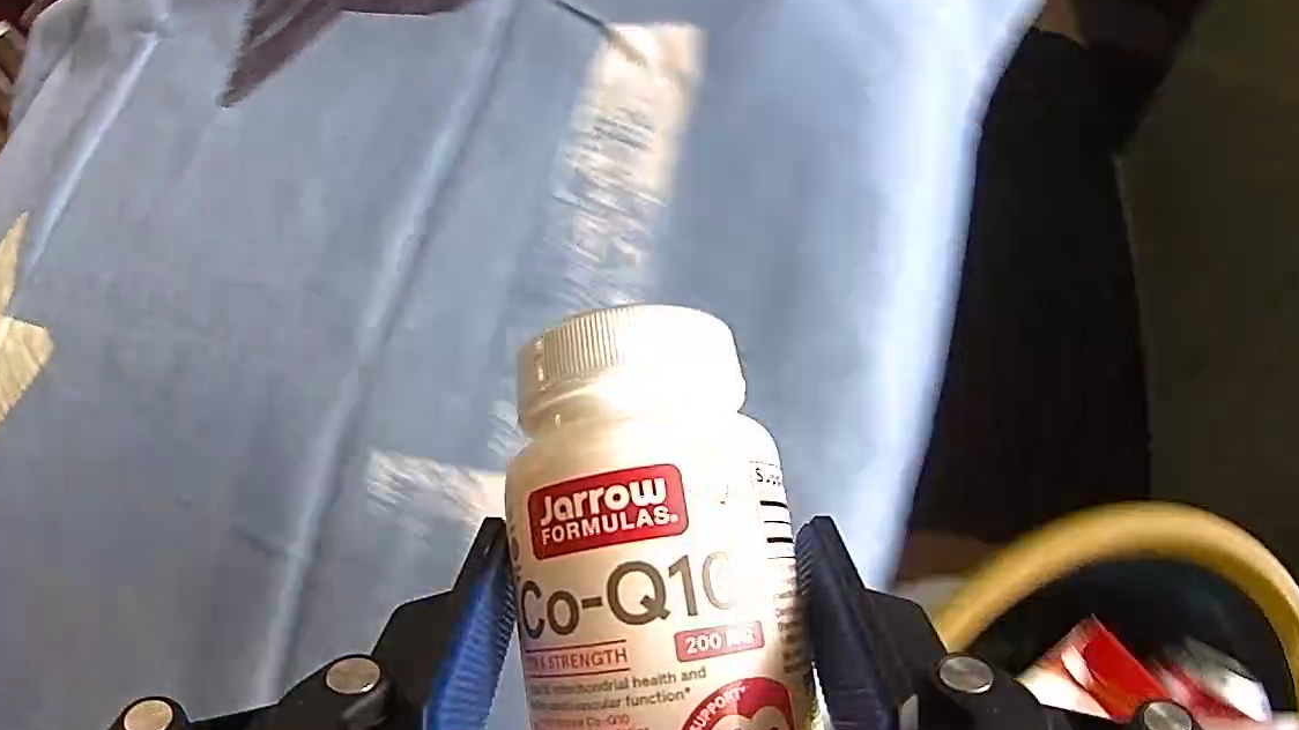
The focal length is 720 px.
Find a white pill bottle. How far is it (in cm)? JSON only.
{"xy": [663, 635], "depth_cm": 9.1}
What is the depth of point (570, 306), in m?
0.225
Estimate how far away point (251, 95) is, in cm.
29.6
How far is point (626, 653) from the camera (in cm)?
9.1
